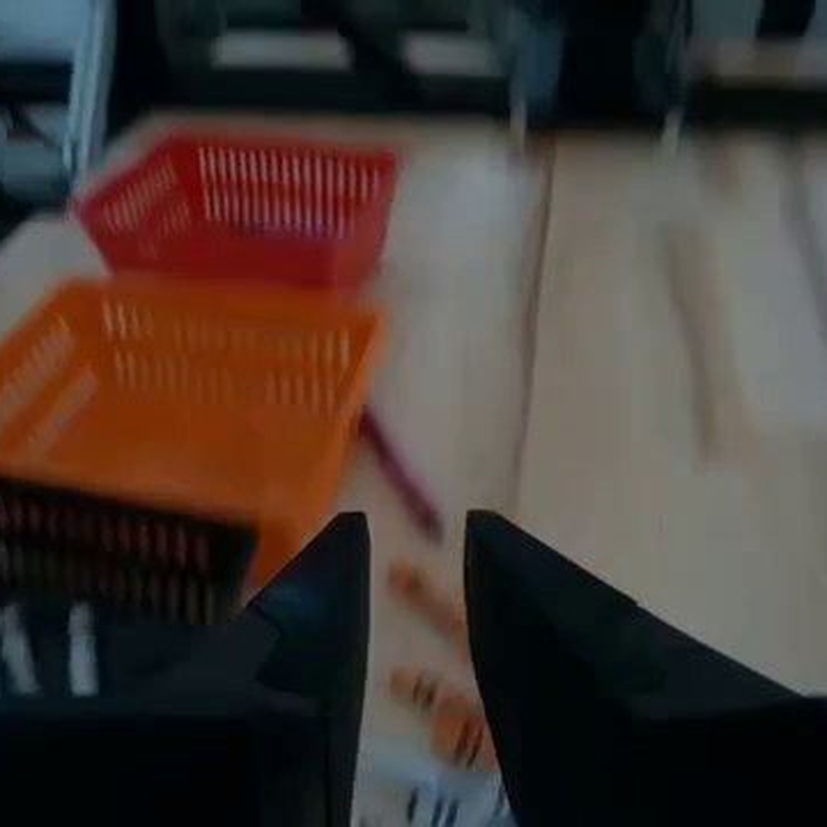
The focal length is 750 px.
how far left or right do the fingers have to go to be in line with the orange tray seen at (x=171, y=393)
Approximately 0.093 metres left.
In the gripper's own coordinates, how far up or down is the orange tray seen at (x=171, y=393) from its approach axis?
Go 0.058 metres down.
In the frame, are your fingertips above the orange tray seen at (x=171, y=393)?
No.
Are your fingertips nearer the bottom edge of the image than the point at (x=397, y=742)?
No.
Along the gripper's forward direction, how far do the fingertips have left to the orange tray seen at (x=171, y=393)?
0.237 metres ahead.
